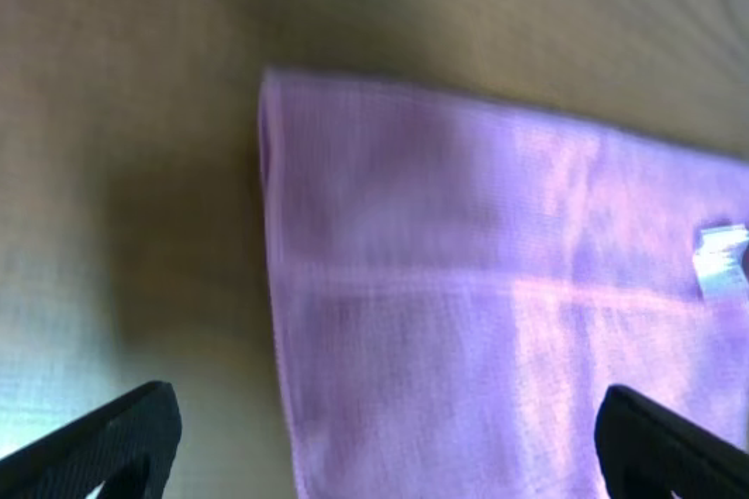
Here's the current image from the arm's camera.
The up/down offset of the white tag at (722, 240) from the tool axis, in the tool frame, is 47 millimetres down.
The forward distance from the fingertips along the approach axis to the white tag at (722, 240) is 182 millimetres.
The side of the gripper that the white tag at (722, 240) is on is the right.
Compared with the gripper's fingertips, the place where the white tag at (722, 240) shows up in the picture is higher.
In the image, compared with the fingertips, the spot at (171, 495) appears lower.
